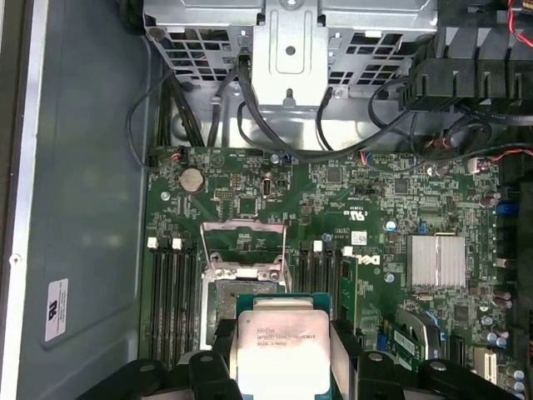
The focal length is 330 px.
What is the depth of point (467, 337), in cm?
27.4
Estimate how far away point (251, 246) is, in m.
0.284
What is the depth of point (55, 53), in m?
0.166
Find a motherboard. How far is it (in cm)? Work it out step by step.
Position in the image: (413, 297)
Opposite edges: (146, 248), (501, 275)
Size in the image = √((501 - 146)² + (275 - 248)²) = 356 px
Actual size ≈ 29.8 cm
Depth = focal length × actual size / size in the image = 330 × 29.8 / 356 = 27.6 cm
